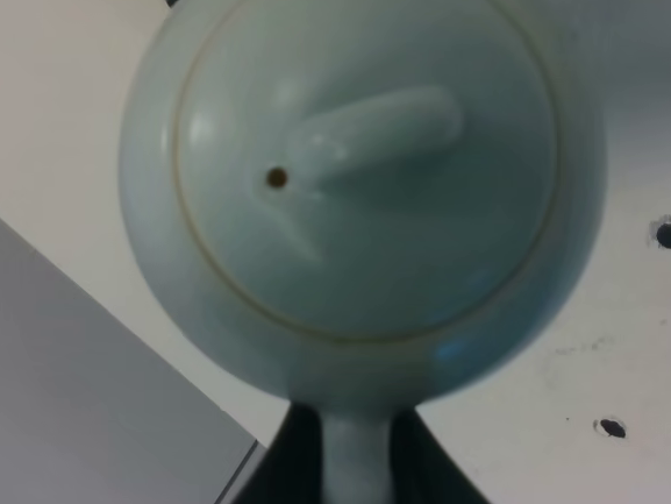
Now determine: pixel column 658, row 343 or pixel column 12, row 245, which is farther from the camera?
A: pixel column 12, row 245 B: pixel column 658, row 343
A: pixel column 12, row 245
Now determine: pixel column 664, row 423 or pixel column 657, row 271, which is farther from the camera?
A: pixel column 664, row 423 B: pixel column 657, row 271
A: pixel column 664, row 423
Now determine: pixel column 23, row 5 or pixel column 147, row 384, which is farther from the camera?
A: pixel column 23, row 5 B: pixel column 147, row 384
B: pixel column 147, row 384
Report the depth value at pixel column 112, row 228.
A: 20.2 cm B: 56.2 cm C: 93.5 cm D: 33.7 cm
D: 33.7 cm
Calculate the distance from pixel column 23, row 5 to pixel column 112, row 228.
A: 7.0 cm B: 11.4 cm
B: 11.4 cm
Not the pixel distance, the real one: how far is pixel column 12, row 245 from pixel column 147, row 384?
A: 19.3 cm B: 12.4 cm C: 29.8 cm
B: 12.4 cm
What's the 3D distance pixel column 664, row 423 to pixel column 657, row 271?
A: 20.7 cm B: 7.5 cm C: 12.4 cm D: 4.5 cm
B: 7.5 cm
